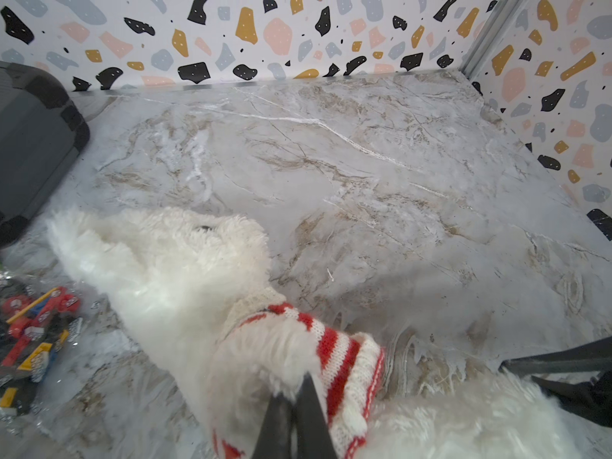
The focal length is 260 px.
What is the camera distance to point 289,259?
13.74 inches

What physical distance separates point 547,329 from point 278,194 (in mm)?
411

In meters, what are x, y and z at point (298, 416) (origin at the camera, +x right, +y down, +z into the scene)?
(-0.002, 0.049, 0.071)

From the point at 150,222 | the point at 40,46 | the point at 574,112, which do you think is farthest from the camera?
the point at 574,112

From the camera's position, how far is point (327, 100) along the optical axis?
0.53 metres

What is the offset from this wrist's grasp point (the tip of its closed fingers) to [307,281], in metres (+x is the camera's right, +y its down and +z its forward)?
(0.007, 0.010, 0.247)

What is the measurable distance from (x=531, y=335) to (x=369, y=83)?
514 mm

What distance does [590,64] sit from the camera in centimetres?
51.7

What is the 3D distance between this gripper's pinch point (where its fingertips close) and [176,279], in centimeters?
9.3

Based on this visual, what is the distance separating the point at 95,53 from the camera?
0.44 meters

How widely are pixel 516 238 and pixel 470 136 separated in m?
0.22

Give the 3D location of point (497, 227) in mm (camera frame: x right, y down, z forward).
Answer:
(308, -2, 436)

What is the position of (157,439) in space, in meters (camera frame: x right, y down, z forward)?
(-0.145, 0.191, 0.235)

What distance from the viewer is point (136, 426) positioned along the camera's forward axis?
0.24 metres

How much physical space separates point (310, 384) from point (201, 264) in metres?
0.10

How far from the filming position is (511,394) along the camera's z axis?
0.15 m

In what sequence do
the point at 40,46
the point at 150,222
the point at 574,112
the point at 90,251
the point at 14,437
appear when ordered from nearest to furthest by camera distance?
the point at 90,251, the point at 150,222, the point at 14,437, the point at 40,46, the point at 574,112

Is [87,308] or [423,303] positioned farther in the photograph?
[423,303]

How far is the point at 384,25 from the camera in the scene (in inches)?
22.29

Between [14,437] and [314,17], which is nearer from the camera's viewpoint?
[14,437]

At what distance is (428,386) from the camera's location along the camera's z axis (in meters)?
0.30

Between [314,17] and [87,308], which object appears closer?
[87,308]

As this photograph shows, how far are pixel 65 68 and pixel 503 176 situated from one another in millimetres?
798

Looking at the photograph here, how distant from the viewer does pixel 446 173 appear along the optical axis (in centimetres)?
48.2

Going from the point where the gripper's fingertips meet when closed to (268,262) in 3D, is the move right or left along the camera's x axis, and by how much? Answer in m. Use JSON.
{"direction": "left", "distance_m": 0.022}

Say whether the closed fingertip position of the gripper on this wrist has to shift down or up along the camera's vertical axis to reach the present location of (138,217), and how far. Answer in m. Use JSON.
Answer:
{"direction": "up", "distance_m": 0.062}

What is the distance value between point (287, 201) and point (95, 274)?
282 millimetres
